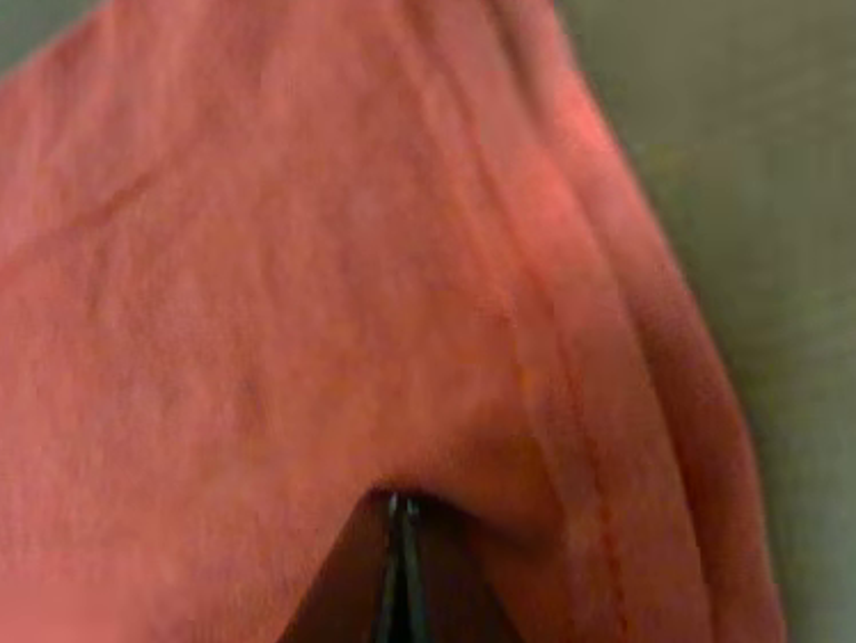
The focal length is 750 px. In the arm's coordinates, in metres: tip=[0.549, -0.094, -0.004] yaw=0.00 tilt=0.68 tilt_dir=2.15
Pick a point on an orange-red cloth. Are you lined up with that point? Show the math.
Orange-red cloth: pixel (257, 278)
Where the gripper would land, going straight down: (411, 527)
Gap right in the image ≈ -0.025 m
Gap up in the image ≈ 0.034 m
Image right, in the arm's axes = (cos(yaw), sin(yaw)) = (cos(0.00), sin(0.00)) = (1.000, 0.000)
Image up, in the arm's axes = (-sin(yaw), cos(yaw)) = (0.000, 1.000)
Move = gap right × image right + gap up × image up = -0.025 × (1.000, 0.000) + 0.034 × (0.000, 1.000) = (-0.025, 0.034) m
Goal = tip + move = (0.549, -0.094) + (-0.025, 0.034) = (0.524, -0.060) m
Length of the move = √((-0.025)² + 0.034²) = 0.042 m
Lined up (within 0.02 m)? 0.042 ≥ 0.02, so no
